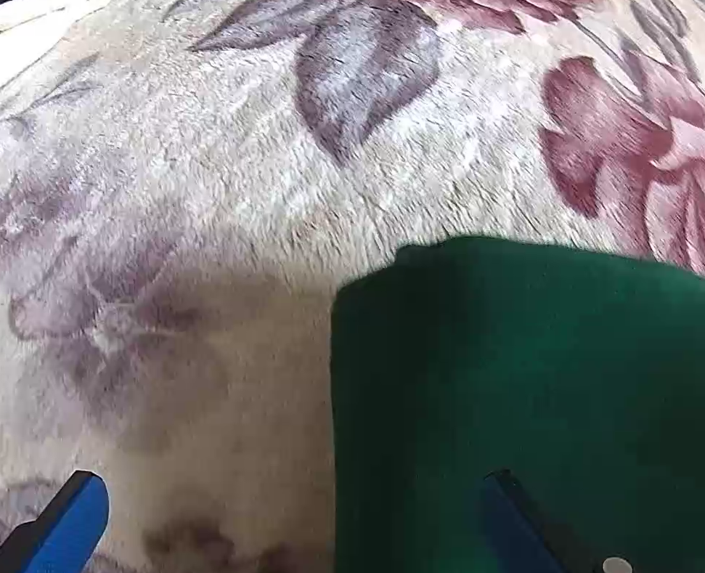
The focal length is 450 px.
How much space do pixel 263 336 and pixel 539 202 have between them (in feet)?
0.646

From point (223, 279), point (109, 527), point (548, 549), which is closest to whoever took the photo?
point (548, 549)

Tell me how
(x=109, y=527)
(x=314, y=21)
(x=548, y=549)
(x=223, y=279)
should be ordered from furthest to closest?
(x=314, y=21)
(x=223, y=279)
(x=109, y=527)
(x=548, y=549)

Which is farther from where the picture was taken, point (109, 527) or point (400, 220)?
point (400, 220)

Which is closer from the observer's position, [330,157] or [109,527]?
[109,527]

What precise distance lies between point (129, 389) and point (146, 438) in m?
0.027

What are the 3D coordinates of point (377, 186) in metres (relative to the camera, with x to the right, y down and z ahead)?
(0.016, -0.061, 0.266)

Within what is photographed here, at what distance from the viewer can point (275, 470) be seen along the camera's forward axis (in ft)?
0.635

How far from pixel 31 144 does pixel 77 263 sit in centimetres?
14.4

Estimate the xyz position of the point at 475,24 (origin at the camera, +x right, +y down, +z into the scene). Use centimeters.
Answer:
(12.6, -25.5, 36.6)

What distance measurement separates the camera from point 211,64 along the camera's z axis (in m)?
0.313

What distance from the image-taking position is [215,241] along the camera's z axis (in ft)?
0.793

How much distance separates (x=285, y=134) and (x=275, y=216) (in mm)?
66

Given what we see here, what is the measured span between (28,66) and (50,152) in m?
0.170

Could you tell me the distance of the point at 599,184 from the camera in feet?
0.958

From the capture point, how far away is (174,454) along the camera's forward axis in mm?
192

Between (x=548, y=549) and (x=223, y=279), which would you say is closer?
(x=548, y=549)

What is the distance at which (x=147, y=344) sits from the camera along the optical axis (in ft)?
0.701

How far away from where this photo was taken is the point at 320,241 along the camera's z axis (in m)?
0.246

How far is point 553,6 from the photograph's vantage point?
0.421m

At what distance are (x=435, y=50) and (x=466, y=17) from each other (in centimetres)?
8.5

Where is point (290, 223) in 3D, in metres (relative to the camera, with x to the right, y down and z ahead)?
(-0.035, -0.036, 0.250)

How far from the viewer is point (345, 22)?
1.129 feet
